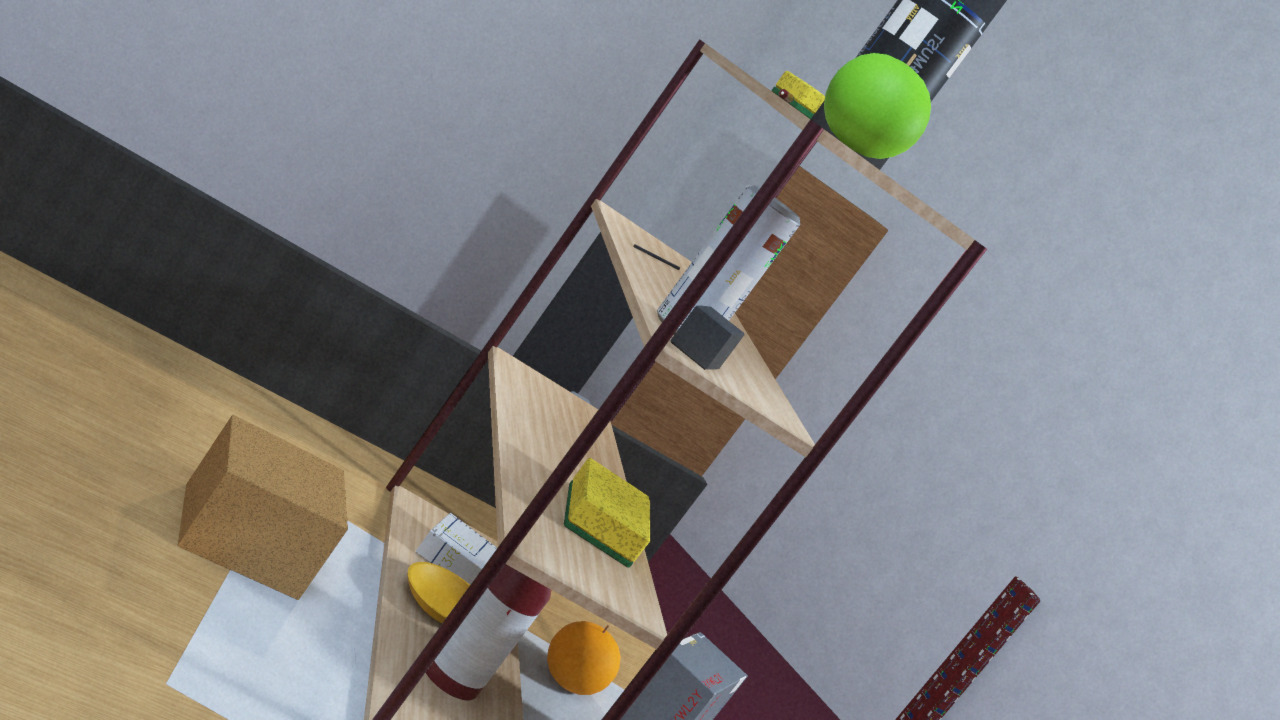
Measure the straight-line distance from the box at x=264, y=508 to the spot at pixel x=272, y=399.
0.41m

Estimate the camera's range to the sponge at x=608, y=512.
1.21m

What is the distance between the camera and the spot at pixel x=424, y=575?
1.42m

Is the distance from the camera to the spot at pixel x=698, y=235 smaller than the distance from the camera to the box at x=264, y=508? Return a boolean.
false

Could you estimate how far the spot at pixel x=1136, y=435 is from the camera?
3.90m

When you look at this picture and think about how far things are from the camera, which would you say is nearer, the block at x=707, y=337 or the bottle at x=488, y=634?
the block

